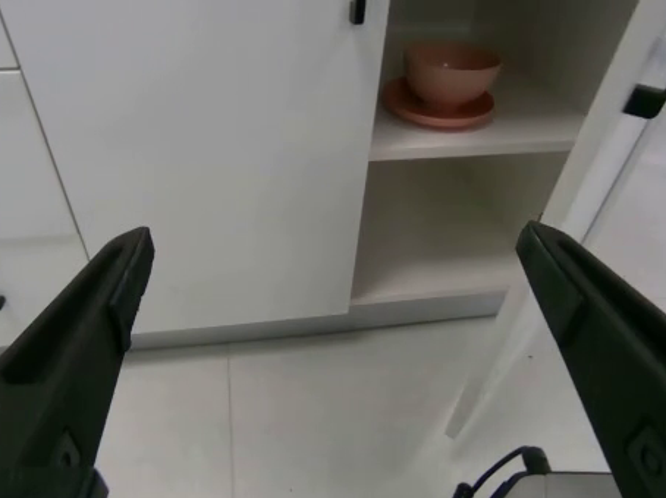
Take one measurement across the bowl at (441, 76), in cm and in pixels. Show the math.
Real span ≈ 12.5 cm
Edge pixels: (407, 76), (496, 76)
Apparent span = 496 - 407 = 89 px
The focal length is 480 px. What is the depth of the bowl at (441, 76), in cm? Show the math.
Depth = focal length · real span / apparent span = 480 · 12.5 / 89 = 67.4 cm
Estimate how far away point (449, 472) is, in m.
0.728
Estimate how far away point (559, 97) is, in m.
0.780
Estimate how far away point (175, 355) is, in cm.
85.9
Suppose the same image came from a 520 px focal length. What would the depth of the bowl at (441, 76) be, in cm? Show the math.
Depth = focal length · real span / apparent span = 520 · 12.5 / 89 = 73.0 cm
